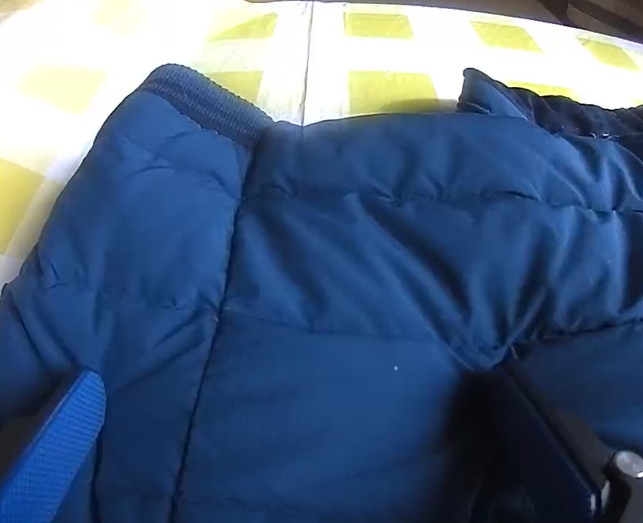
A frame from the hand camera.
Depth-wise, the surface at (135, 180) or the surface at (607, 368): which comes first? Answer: The surface at (607, 368).
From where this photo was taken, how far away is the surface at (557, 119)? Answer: 23.2 cm.
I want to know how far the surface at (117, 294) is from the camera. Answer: 11.5 cm.
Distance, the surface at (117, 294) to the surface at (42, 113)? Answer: 20.0 cm.
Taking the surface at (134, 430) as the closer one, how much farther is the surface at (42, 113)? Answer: 13.7 cm.
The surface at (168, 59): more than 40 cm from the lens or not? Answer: Nope.
